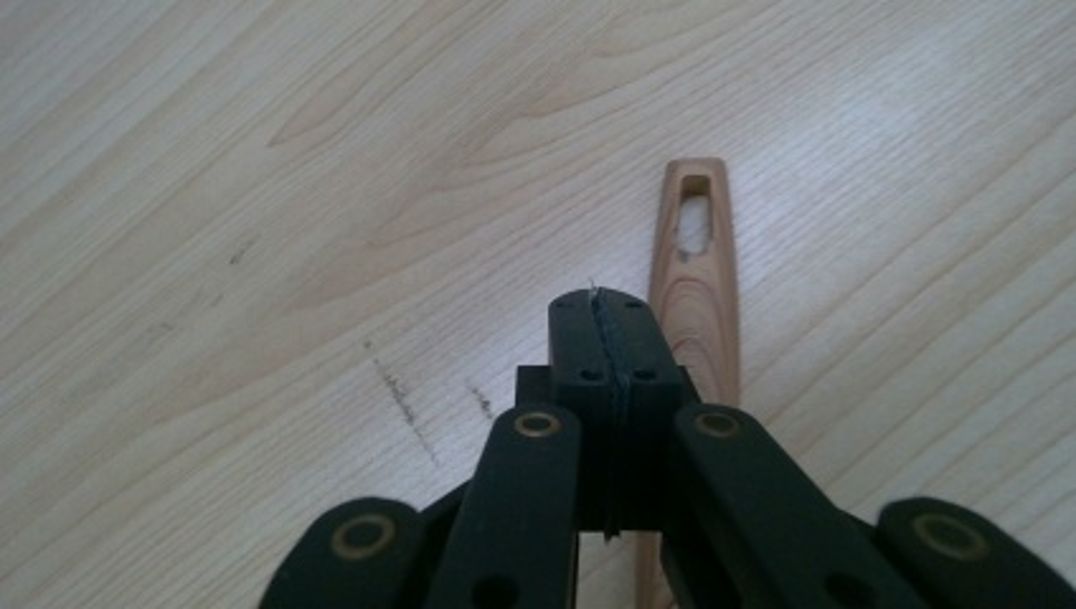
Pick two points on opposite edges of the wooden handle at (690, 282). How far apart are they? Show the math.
Real size: about 2.2 cm
Edge pixels: (650, 284), (733, 281)
Size in the image = sqrt((733 - 650)^2 + (284 - 281)^2) = 83 px
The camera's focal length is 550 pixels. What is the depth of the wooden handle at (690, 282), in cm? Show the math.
Distance from the camera = focal length * real size / size in the image = 550 * 2.2 / 83 = 14.6 cm
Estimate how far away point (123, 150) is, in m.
0.201
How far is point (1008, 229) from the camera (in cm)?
13.8
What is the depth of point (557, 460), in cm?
6.5
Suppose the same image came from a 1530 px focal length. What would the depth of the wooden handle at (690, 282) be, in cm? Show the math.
Distance from the camera = focal length * real size / size in the image = 1530 * 2.2 / 83 = 40.6 cm
